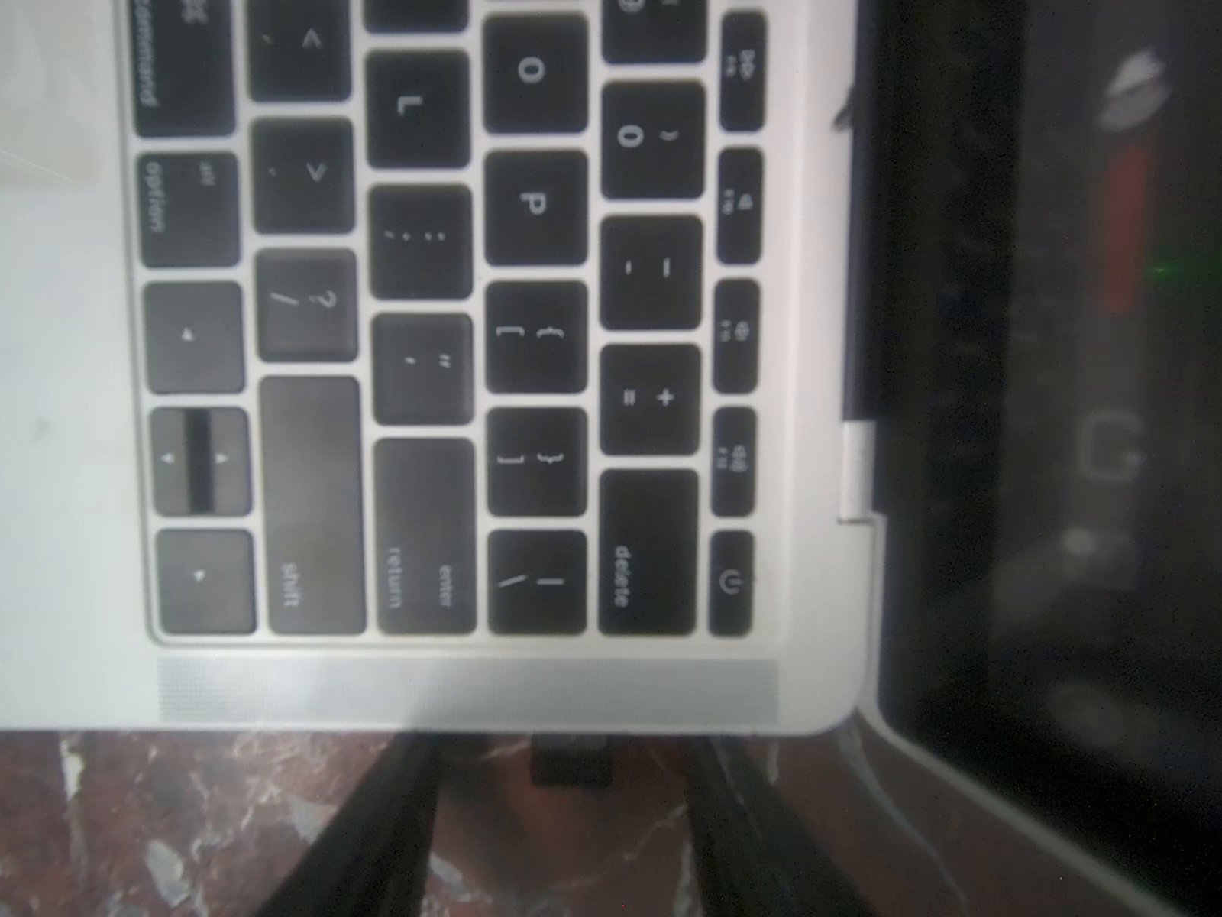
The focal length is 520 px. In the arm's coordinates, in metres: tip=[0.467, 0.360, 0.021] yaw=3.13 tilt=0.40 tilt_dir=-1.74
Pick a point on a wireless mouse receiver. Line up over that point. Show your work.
Wireless mouse receiver: pixel (570, 759)
Going straight down, the gripper lands at: (564, 746)
Gap right in the picture ≈ 0.001 m
Gap up in the picture ≈ 0.002 m
Picture right, in the arm's axes = (cos(yaw), sin(yaw)) = (cos(3.13), sin(3.13)) = (-1.000, 0.012)
Picture up, in the arm's axes = (-sin(yaw), cos(yaw)) = (-0.012, -1.000)
Move = gap right · picture right + gap up · picture up = 0.001 · (-1.000, 0.012) + 0.002 · (-0.012, -1.000) = (-0.001, -0.002) m
Target = tip + move = (0.467, 0.360) + (-0.001, -0.002) = (0.466, 0.358) m
Distance to move = √((-0.001)² + (-0.002)²) = 0.002 m
Already lined up (within 0.02 m)? 0.002 < 0.02, so yes
